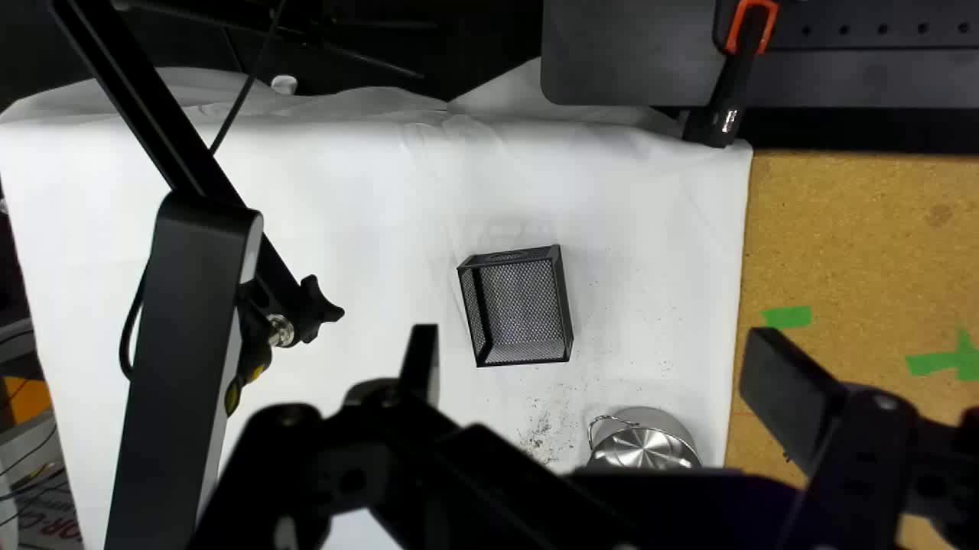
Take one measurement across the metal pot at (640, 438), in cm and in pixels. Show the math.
Actual size ≈ 11.4 cm
Opposite edges: (588, 438), (692, 438)
Size in pixels = 692 - 588 = 104 px
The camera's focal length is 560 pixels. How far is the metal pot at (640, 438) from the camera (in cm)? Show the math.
Depth = focal length * actual size / size in pixels = 560 * 11.4 / 104 = 61.4 cm
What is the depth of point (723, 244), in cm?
57.1
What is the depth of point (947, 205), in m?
0.515
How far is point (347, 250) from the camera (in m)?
0.675
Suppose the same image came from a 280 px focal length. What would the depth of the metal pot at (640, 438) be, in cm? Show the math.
Depth = focal length * actual size / size in pixels = 280 * 11.4 / 104 = 30.7 cm
